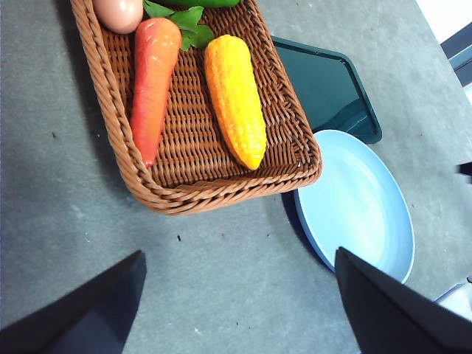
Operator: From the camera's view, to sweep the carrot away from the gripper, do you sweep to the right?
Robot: no
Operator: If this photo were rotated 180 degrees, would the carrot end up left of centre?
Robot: no
